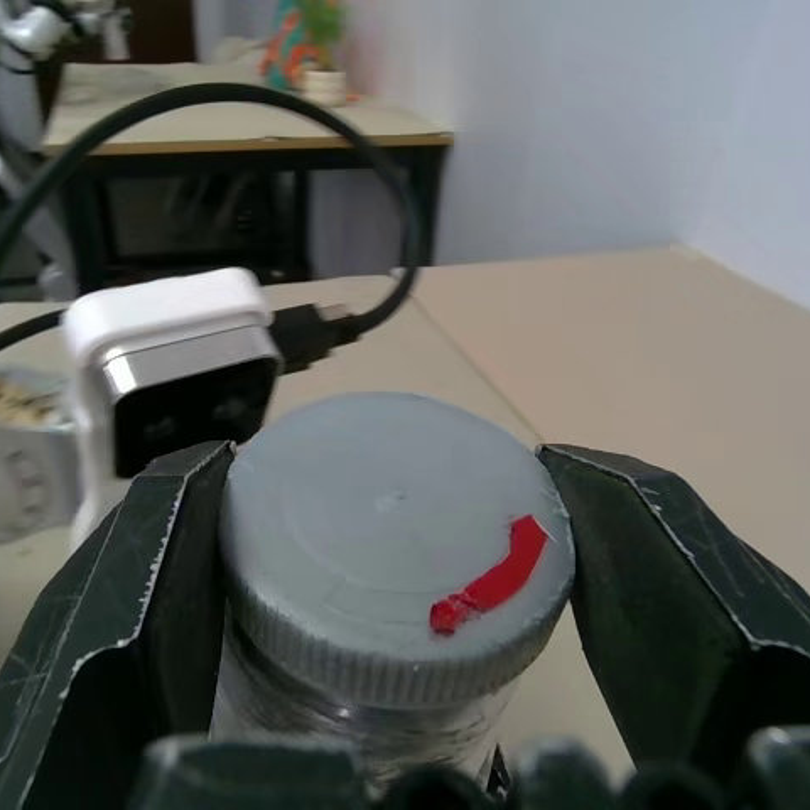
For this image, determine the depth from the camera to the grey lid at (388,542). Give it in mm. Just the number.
81
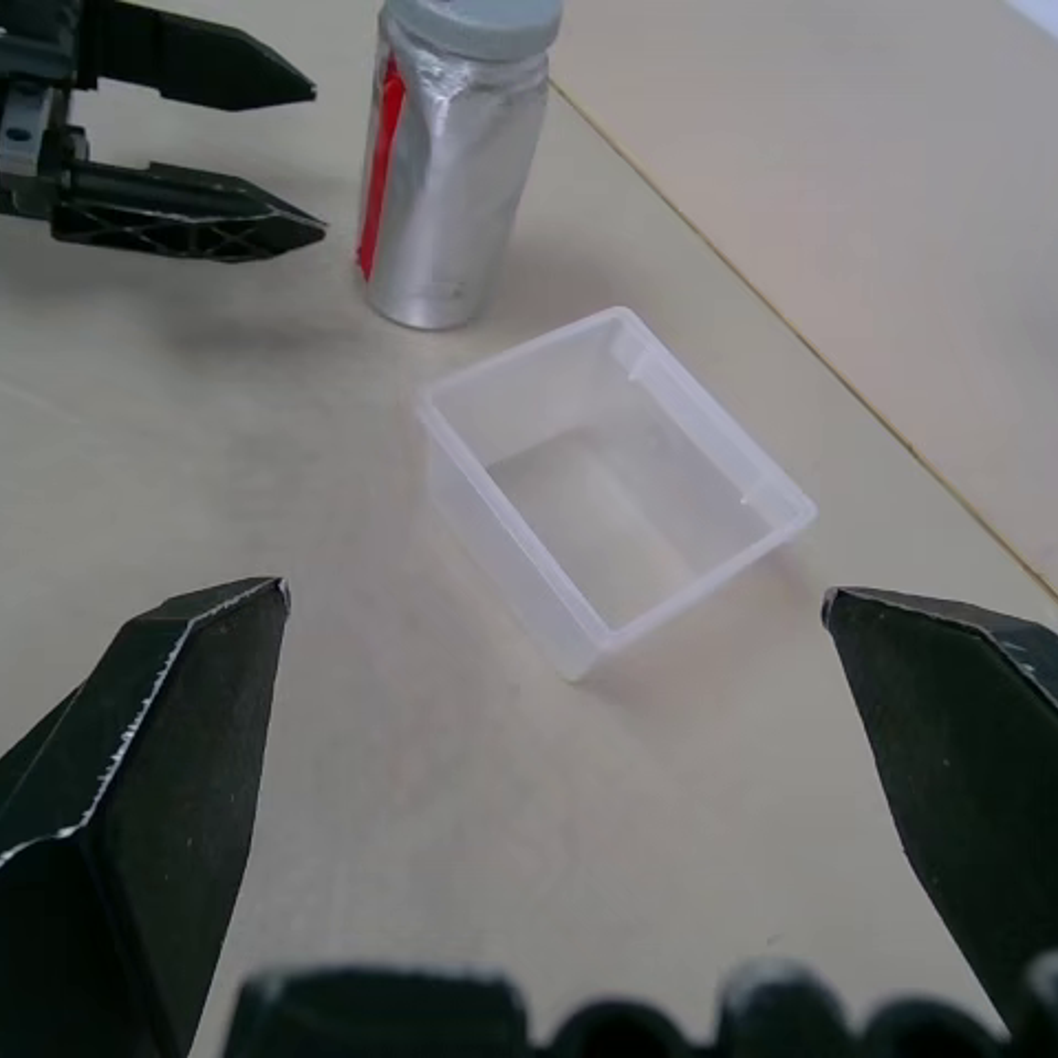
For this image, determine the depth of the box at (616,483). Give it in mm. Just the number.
287
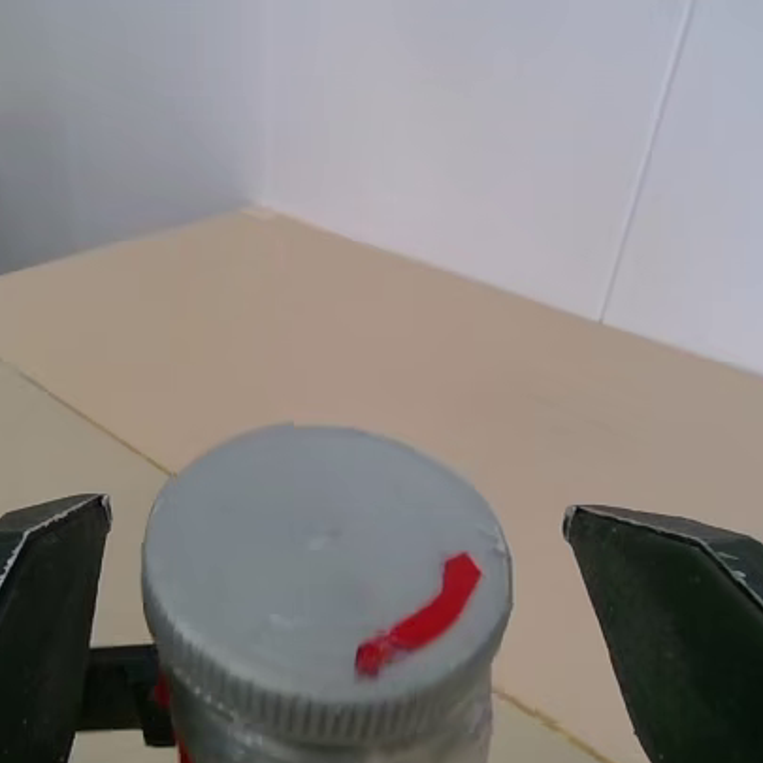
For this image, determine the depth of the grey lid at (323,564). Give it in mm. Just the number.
80
